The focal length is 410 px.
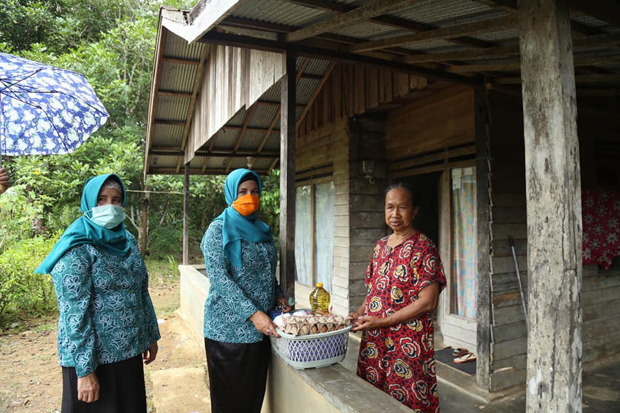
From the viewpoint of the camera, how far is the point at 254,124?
6.49 meters

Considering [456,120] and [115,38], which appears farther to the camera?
[115,38]

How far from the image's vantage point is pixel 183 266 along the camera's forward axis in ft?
28.0

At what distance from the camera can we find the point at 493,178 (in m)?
3.90

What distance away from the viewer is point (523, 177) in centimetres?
407

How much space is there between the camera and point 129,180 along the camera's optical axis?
1266 centimetres

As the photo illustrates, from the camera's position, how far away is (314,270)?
22.9 feet

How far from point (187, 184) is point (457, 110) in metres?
5.66

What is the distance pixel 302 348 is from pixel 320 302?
16.6 inches

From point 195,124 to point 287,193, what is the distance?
4.07 meters

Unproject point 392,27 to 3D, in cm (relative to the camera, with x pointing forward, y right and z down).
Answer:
(257, 53, -114)

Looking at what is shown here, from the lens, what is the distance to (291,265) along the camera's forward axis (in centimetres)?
313

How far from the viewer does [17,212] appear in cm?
894

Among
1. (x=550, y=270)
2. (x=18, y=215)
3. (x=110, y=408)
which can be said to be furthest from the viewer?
(x=18, y=215)

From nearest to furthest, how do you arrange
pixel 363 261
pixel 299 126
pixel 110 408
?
pixel 110 408, pixel 363 261, pixel 299 126

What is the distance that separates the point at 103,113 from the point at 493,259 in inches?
147

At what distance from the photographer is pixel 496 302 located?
12.8ft

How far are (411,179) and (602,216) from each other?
7.63 ft

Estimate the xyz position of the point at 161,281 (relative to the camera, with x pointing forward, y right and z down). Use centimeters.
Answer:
(1153, -421, 212)

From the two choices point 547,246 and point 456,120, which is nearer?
point 547,246

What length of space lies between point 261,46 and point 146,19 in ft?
41.4

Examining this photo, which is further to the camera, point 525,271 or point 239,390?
point 525,271

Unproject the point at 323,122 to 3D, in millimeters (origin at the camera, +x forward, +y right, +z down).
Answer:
(6184, 202, -1275)
